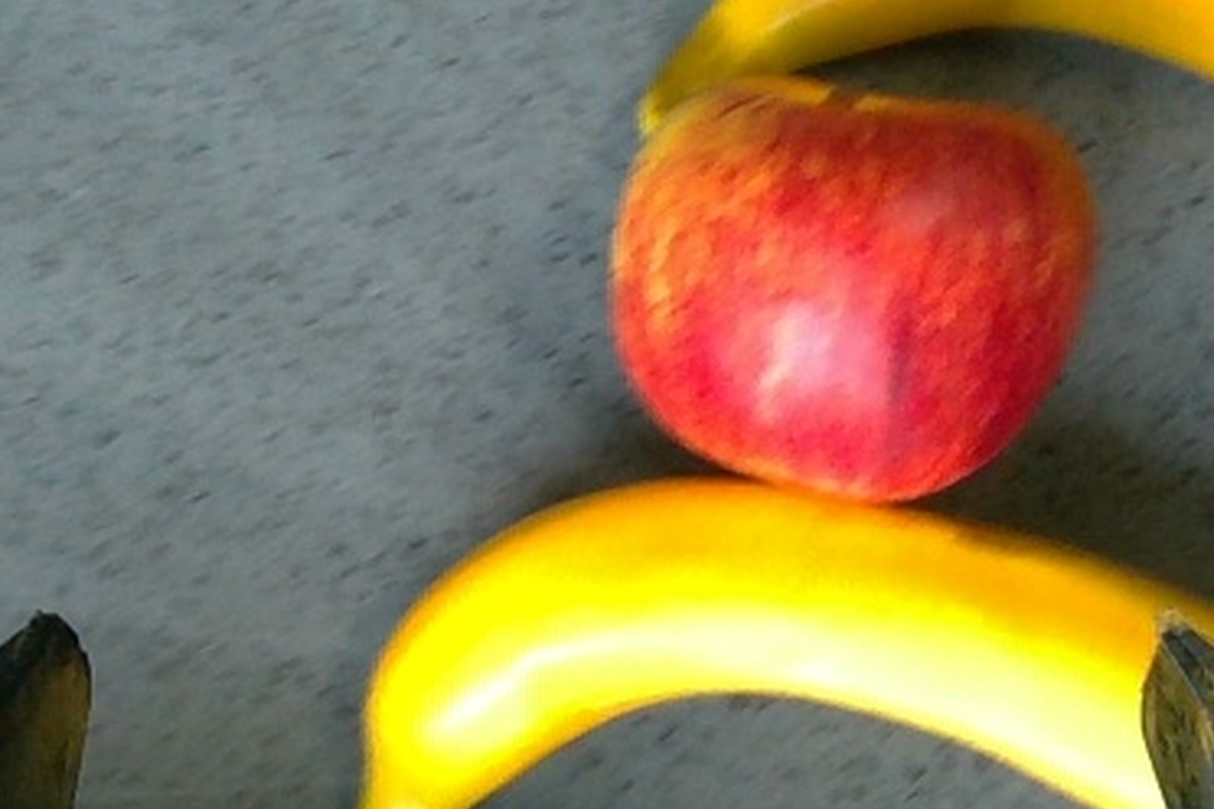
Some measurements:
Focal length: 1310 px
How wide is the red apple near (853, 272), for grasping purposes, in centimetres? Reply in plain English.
The real width of the red apple near (853, 272) is roughly 6.9 cm.
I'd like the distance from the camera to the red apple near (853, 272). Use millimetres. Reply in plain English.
Along the camera's viewing axis, the red apple near (853, 272) is 183 mm out.
